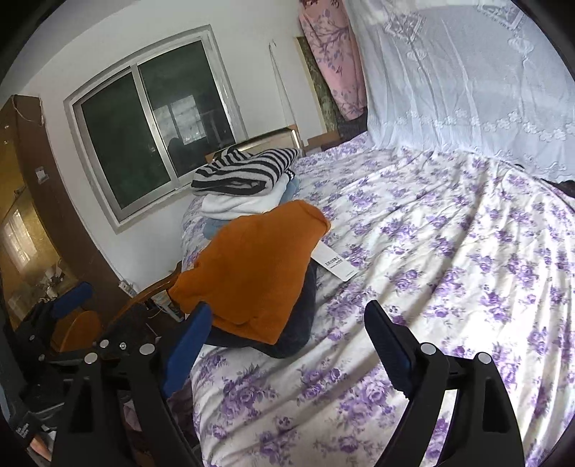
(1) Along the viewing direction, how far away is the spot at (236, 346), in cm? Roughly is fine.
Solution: 21cm
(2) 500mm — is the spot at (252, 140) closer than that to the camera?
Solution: no
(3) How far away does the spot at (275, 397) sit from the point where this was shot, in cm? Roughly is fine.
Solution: 17cm
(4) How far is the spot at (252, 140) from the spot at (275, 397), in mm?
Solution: 1455mm
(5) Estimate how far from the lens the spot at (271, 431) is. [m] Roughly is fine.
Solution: 0.14m
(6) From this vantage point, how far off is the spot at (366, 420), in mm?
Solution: 132mm
